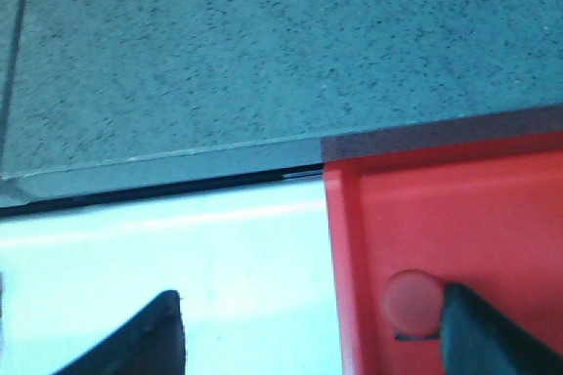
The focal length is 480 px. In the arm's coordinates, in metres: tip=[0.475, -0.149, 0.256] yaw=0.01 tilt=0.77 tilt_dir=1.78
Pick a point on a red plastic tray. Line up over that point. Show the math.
Red plastic tray: at (518, 219)
Going straight down, the gripper lands at: (386, 367)
Offset right in the picture ≈ 0.101 m
Offset up in the picture ≈ 0.096 m
Picture right, in the arm's axes = (cos(yaw), sin(yaw)) = (cos(0.01), sin(0.01)) = (1.000, 0.010)
Picture up, in the arm's axes = (-sin(yaw), cos(yaw)) = (-0.010, 1.000)
Move = offset right × picture right + offset up × picture up = 0.101 × (1.000, 0.010) + 0.096 × (-0.010, 1.000) = (0.100, 0.097) m
Target = tip + move = (0.475, -0.149) + (0.100, 0.097) = (0.575, -0.052) m
Distance to move = √(0.100² + 0.097²) = 0.139 m
Lined up to begin with (within 0.02 m)? 0.139 ≥ 0.02, so no
